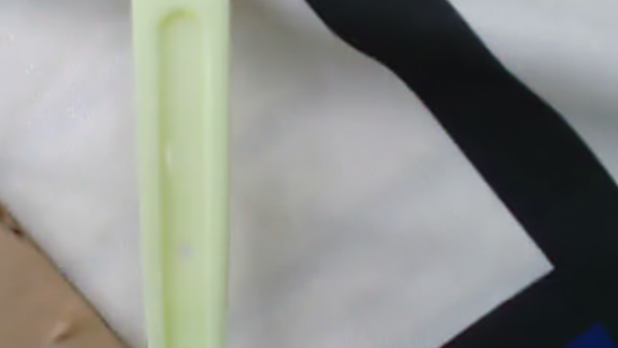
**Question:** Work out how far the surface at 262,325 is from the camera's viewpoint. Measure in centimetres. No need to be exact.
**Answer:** 29 cm.

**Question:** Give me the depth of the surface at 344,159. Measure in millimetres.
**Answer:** 284 mm.

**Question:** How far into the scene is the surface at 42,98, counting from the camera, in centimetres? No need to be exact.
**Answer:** 28 cm.

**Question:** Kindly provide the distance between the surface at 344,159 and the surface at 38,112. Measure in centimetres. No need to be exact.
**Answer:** 9 cm.

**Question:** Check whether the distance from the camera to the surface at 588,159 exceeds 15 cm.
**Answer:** Yes.

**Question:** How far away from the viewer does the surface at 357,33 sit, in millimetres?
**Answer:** 273 mm.

